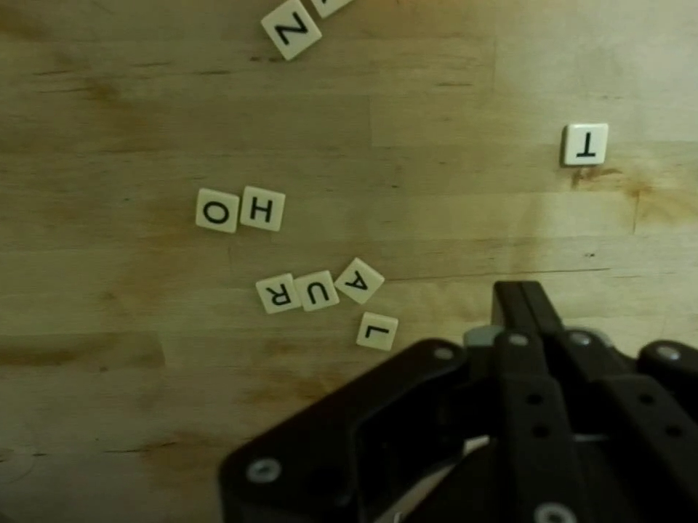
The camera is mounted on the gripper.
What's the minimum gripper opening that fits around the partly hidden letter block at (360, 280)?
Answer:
0.7 inches
